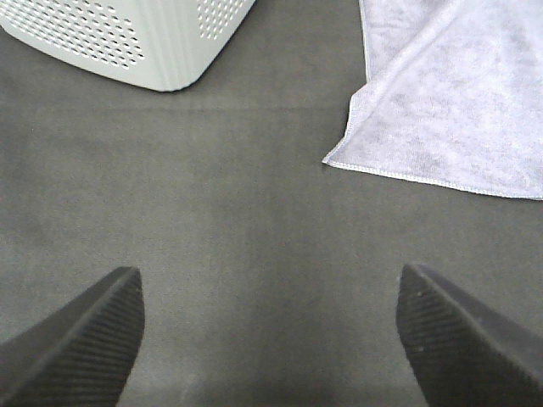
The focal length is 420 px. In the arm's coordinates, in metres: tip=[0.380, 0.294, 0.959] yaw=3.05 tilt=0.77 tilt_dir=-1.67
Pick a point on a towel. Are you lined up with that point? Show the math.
Towel: pixel (445, 114)
Where the gripper would land if it went straight down: (258, 340)
Error right in the image: about 0.186 m
Error up in the image: about 0.220 m
Image right, in the arm's axes = (cos(yaw), sin(yaw)) = (cos(3.05), sin(3.05)) = (-0.996, 0.091)
Image up, in the arm's axes = (-sin(yaw), cos(yaw)) = (-0.091, -0.996)
Move = error right * image right + error up * image up = 0.186 * (-0.996, 0.091) + 0.220 * (-0.091, -0.996) = (-0.205, -0.202) m
Target = tip + move = (0.380, 0.294) + (-0.205, -0.202) = (0.175, 0.092) m
Length of the move = sqrt((-0.205)^2 + (-0.202)^2) = 0.288 m
Lined up (within 0.02 m)? 0.288 >= 0.02, so no
